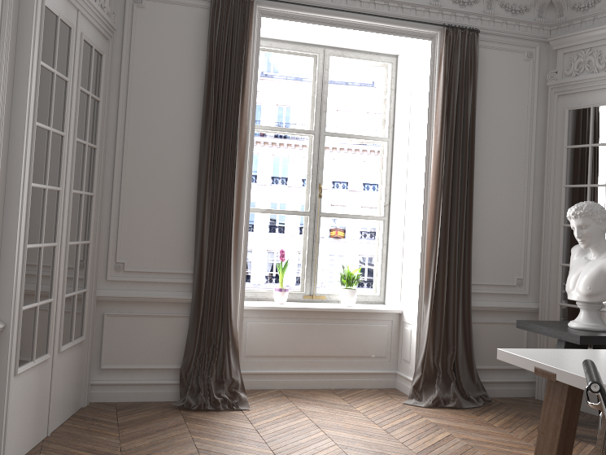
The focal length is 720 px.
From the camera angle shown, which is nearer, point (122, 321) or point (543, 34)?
point (122, 321)

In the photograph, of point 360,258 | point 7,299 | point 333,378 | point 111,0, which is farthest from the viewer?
point 360,258

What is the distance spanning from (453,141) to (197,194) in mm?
2165

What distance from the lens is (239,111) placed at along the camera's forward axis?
18.1ft

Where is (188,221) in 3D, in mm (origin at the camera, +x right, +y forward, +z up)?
(-877, 5504, 45)

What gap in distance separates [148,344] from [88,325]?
497 millimetres

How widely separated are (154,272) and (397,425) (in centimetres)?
210

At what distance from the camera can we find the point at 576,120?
6.04 m

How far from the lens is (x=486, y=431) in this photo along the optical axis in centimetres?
512

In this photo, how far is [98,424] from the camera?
4.76 m

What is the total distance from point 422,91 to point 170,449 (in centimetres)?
358

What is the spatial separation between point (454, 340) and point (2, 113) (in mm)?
3912

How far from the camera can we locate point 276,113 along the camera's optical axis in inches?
367

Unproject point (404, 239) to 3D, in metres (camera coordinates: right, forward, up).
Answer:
(0.90, 6.37, -0.11)

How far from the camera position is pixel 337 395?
595 centimetres

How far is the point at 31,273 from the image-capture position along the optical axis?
3.99 metres

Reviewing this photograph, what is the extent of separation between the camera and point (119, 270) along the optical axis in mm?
5360

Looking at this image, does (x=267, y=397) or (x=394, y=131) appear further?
(x=394, y=131)

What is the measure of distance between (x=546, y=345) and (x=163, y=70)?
391 centimetres

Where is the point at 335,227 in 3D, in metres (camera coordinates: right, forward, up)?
(0.43, 9.49, 0.00)

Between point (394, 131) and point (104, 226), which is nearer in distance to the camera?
point (104, 226)

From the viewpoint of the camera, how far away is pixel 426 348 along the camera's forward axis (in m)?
5.87

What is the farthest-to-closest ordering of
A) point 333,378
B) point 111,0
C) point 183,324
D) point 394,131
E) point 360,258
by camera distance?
point 360,258
point 394,131
point 333,378
point 183,324
point 111,0
